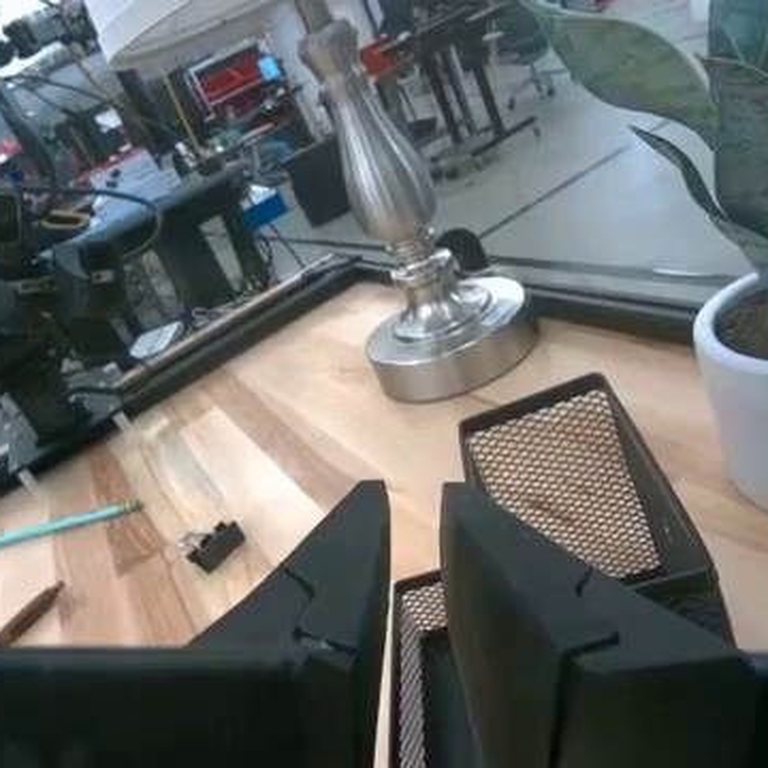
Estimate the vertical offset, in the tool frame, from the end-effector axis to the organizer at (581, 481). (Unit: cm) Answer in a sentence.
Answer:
The gripper should go 6.4 centimetres down.
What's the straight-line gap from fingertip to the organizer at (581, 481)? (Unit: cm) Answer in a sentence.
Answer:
The organizer at (581, 481) is 16.1 centimetres away.
